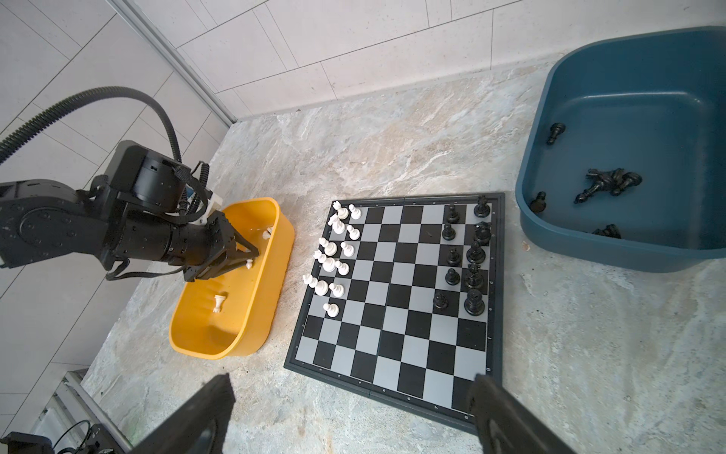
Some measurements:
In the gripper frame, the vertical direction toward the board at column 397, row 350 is down.
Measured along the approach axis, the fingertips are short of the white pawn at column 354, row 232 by 28.1 cm.
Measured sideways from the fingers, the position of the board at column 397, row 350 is 5.7 cm right.
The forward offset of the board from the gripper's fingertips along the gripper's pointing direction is 14.6 cm.
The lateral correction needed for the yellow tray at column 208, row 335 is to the left.
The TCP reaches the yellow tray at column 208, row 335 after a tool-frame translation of 24.1 cm left, 24.1 cm down and 27.0 cm forward.
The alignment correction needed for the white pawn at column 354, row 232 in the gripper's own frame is 1.0 cm right and 6.7 cm down.
